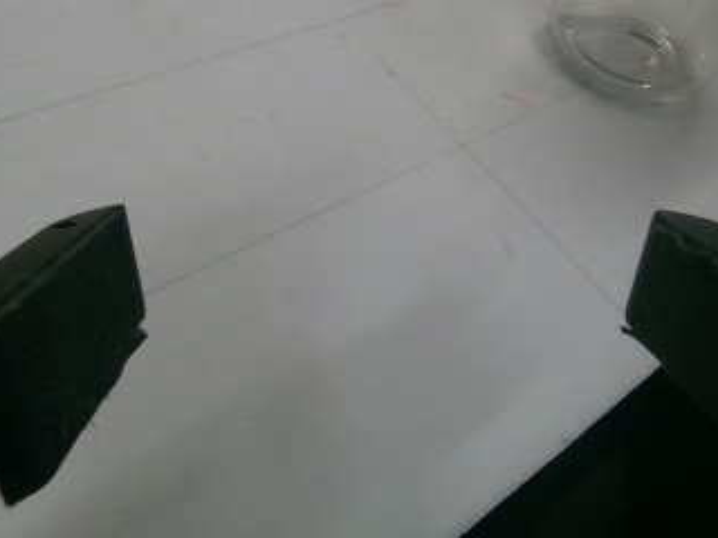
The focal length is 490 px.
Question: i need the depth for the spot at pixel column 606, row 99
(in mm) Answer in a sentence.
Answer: In this image, the depth of the spot at pixel column 606, row 99 is roughly 227 millimetres.

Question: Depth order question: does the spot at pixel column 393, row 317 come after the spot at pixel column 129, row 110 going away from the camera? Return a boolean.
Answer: False

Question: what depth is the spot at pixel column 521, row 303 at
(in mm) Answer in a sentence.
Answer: The distance from the camera to the spot at pixel column 521, row 303 comes out to 165 millimetres.

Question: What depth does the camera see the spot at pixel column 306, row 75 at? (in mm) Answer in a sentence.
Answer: The camera is separated from the spot at pixel column 306, row 75 by 209 millimetres.

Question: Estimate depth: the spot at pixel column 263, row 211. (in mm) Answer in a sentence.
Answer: Along the camera's viewing axis, the spot at pixel column 263, row 211 is 170 millimetres out.

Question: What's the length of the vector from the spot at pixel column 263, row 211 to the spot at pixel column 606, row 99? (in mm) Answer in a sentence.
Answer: From the spot at pixel column 263, row 211 to the spot at pixel column 606, row 99 it is 170 millimetres.

